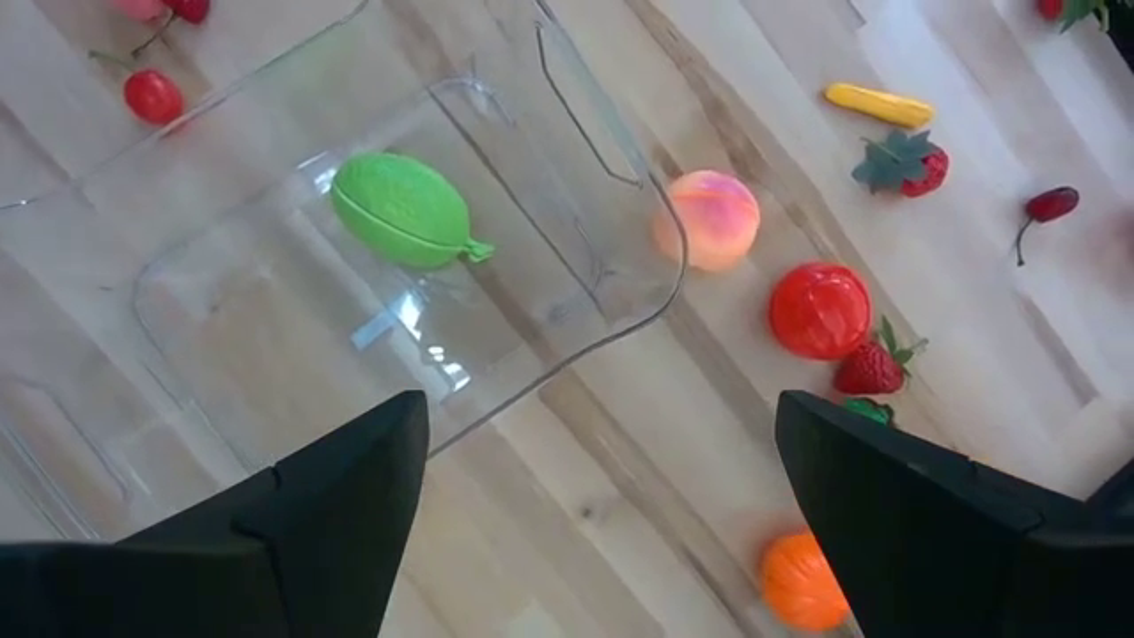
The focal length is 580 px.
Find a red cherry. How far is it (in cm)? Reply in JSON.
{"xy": [151, 94], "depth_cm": 28.4}
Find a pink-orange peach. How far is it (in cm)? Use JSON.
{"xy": [714, 201], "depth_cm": 29.2}
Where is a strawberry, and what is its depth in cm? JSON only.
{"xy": [872, 373], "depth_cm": 32.3}
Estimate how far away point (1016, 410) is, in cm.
36.0
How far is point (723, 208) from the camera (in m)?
0.292
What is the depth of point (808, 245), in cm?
34.2
